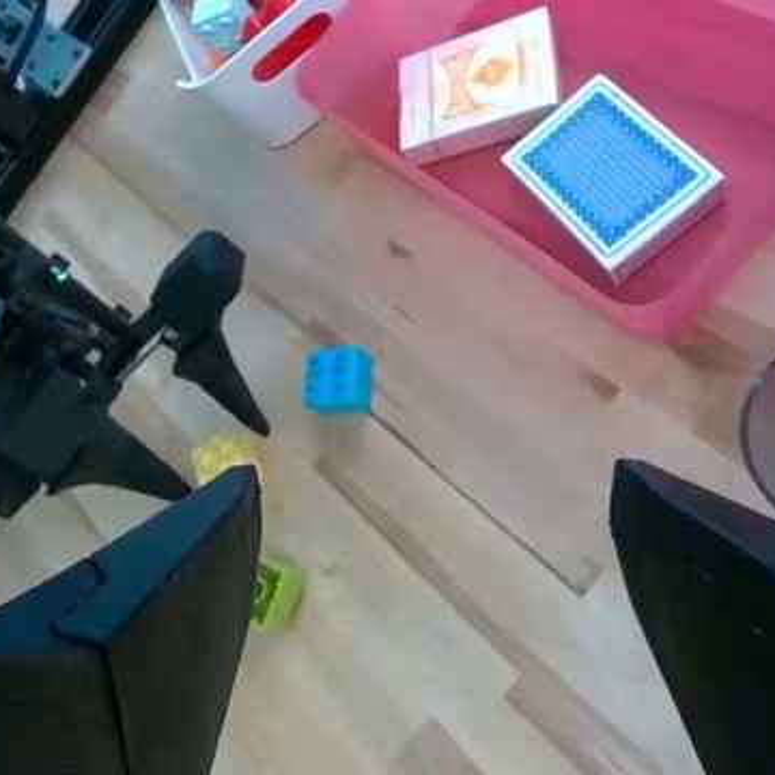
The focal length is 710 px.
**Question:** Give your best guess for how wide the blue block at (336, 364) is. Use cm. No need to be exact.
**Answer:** Roughly 4 centimetres.

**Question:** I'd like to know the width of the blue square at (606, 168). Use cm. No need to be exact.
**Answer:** Roughly 5 centimetres.

